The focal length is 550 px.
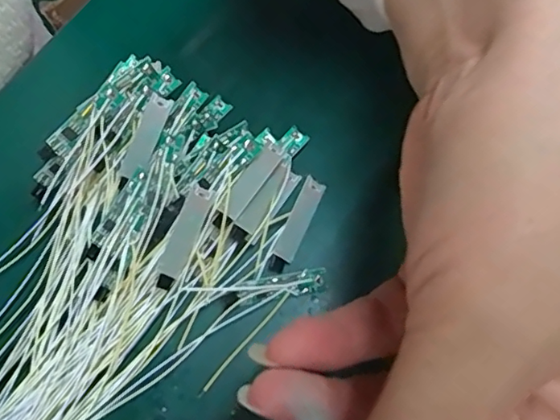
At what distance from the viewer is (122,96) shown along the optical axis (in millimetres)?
196

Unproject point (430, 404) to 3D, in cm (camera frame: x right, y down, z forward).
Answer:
(2.6, 3.4, 9.7)

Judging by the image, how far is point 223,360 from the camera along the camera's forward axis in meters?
0.19

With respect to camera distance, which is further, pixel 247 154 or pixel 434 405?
pixel 247 154

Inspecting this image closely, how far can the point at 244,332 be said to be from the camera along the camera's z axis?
194 millimetres

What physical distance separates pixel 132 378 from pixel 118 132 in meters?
0.09

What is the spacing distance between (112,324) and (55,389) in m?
0.03

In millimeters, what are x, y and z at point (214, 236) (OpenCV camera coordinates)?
(-23, 9, 194)

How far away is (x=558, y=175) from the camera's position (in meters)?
0.10

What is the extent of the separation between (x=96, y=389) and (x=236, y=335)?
0.05 metres

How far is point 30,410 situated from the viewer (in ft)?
0.58

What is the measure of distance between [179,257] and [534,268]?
0.12 metres

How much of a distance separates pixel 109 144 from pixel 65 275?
0.160 ft

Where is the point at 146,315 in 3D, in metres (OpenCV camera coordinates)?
(-0.045, 0.036, 0.186)

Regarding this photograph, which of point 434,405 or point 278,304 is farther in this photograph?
point 278,304

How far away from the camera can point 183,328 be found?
0.19 meters

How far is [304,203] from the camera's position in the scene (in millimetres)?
203

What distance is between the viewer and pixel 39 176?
7.92 inches

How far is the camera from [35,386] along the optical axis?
0.597 ft

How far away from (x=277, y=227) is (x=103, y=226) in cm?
6.3

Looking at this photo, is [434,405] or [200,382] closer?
[434,405]
